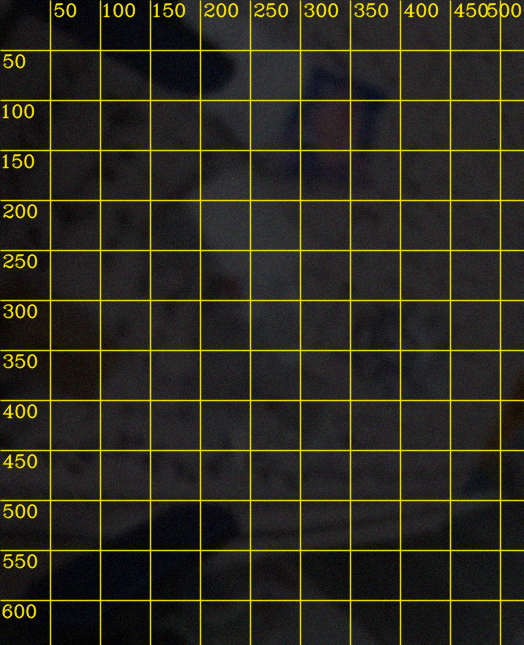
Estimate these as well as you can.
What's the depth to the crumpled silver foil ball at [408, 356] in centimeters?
32.3cm.
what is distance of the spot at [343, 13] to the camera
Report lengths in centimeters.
23.2cm.
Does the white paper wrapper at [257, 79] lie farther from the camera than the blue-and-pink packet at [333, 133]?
No.
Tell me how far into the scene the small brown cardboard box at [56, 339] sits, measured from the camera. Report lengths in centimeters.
17.8cm.
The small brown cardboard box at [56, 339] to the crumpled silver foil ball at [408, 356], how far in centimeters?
22.3cm.
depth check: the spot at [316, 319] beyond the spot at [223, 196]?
Yes.
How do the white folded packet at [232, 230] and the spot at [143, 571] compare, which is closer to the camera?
The spot at [143, 571].
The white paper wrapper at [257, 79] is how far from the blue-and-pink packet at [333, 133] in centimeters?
6.1cm.
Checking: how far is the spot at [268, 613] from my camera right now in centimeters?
113.9cm.
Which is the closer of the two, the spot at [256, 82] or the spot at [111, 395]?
The spot at [256, 82].
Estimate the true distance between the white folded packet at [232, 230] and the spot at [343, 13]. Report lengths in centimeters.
13.9cm.
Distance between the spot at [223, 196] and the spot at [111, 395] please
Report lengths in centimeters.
11.0cm.
